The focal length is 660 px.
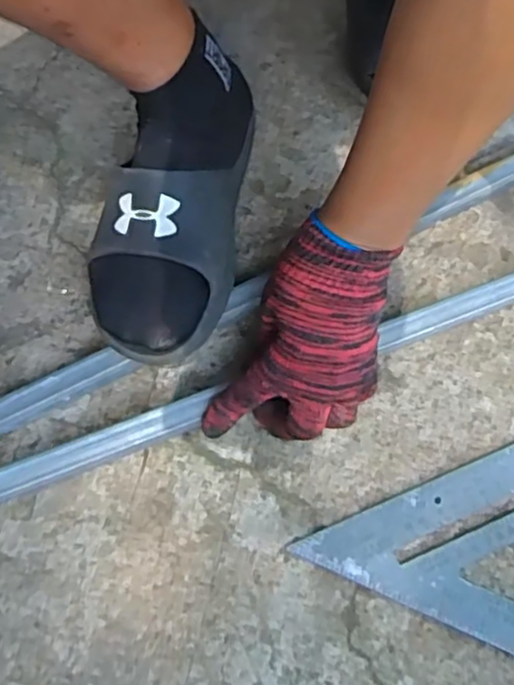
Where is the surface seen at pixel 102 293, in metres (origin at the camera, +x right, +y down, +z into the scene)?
(-0.114, -0.039, 0.494)

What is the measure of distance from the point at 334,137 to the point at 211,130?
0.149 meters

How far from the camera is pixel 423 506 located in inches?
18.04

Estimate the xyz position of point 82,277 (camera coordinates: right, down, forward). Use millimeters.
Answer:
(-143, -56, 546)

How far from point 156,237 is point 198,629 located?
256 mm

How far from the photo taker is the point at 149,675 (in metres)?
0.439

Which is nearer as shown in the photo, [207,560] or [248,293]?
[207,560]

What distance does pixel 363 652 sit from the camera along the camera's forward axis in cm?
43.5

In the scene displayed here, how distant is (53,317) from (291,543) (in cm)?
25.0

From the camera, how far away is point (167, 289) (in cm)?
46.7

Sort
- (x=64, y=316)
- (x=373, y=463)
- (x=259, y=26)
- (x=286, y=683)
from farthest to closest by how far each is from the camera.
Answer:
(x=259, y=26) → (x=64, y=316) → (x=373, y=463) → (x=286, y=683)

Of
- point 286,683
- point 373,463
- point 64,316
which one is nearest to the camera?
point 286,683

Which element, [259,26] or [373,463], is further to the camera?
[259,26]

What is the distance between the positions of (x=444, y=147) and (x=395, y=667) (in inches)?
12.27

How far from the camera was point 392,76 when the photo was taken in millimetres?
318

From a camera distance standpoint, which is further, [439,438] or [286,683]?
[439,438]

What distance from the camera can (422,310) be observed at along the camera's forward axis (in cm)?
48.7

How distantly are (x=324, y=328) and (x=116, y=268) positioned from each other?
0.168m

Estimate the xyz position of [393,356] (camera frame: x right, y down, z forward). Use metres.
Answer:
(0.104, 0.008, 0.500)

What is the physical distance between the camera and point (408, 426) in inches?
19.00

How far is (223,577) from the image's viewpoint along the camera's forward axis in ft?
1.496

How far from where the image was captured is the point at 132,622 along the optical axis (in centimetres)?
45.1

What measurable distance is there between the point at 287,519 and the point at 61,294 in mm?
251
